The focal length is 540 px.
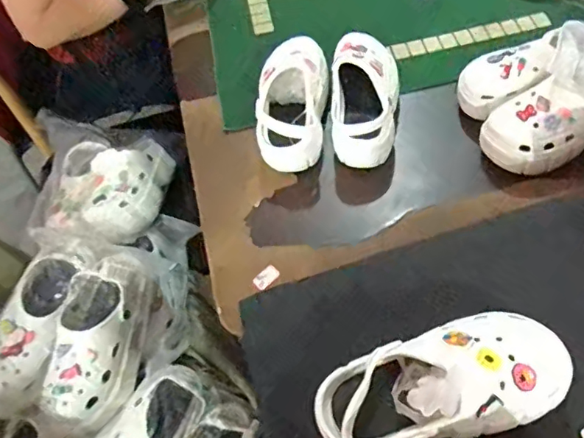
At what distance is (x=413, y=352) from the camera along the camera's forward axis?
0.510 m

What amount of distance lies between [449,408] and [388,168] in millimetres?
470

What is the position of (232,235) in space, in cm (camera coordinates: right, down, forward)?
(-8.6, 2.4, 83.5)

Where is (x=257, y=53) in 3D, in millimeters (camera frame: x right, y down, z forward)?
(-61, -310, 1014)

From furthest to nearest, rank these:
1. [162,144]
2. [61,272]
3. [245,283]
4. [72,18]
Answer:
[162,144] > [72,18] > [61,272] > [245,283]

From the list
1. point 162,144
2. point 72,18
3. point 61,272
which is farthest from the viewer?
point 162,144

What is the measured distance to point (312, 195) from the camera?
847mm

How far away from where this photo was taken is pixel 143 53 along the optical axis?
3.863 feet

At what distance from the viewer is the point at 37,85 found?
112.8 cm

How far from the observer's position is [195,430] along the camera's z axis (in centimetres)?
84.3

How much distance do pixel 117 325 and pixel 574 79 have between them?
767 millimetres

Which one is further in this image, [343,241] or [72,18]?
[72,18]

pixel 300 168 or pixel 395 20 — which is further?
pixel 395 20

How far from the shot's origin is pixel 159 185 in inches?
43.30

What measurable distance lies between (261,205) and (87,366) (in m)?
0.340

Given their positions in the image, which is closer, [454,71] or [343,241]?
[343,241]

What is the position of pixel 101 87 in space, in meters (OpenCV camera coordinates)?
(-0.395, -0.280, 1.192)

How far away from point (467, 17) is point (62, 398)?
3.210 ft

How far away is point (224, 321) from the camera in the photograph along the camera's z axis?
80.0 centimetres

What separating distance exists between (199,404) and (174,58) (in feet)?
2.077

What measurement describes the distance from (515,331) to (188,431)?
21.03 inches

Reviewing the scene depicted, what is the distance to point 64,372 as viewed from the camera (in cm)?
84.0

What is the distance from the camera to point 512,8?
101.9 centimetres
